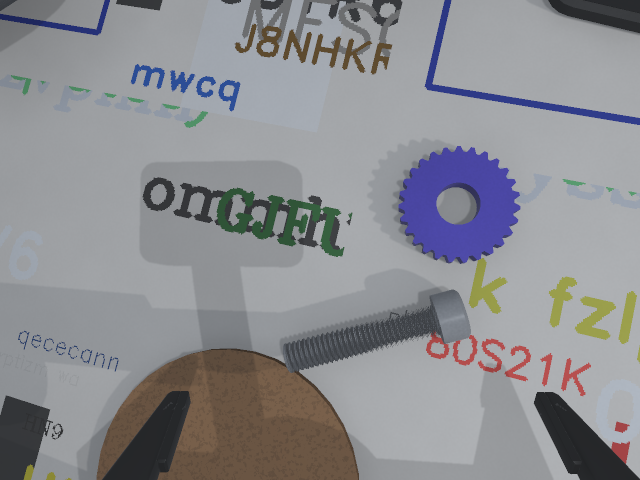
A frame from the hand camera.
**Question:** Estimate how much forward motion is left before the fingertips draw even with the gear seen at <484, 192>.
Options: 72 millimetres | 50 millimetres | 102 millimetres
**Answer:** 50 millimetres

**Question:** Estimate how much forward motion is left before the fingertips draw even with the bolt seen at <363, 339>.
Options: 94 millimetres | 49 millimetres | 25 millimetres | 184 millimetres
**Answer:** 25 millimetres

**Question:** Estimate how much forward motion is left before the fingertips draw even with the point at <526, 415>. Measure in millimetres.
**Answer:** 15 millimetres

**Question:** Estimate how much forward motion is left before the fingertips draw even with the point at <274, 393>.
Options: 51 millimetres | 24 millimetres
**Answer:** 24 millimetres

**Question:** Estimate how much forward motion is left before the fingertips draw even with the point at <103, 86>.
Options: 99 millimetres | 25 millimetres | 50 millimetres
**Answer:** 99 millimetres

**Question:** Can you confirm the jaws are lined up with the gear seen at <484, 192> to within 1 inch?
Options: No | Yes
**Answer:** No

